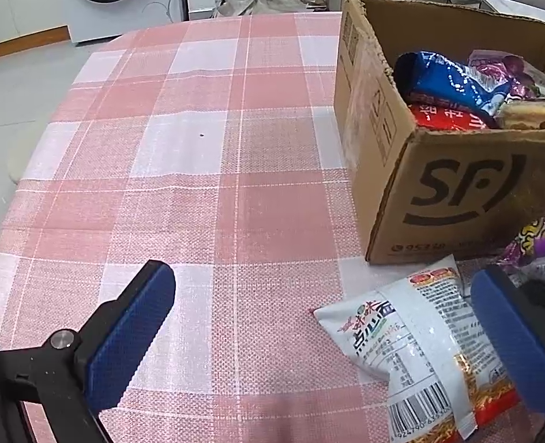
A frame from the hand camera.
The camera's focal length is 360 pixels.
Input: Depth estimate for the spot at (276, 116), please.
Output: 31.8 cm
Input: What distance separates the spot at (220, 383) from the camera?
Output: 18.5 cm
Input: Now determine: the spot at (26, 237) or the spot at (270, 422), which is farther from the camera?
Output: The spot at (26, 237)
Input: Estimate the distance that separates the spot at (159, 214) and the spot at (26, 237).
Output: 12.3 cm
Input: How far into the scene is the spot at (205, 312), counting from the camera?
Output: 21.0 cm
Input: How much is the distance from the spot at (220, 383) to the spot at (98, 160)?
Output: 21.8 cm
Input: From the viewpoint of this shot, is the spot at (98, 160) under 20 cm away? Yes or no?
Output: No
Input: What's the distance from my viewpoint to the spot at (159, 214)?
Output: 25.5 cm
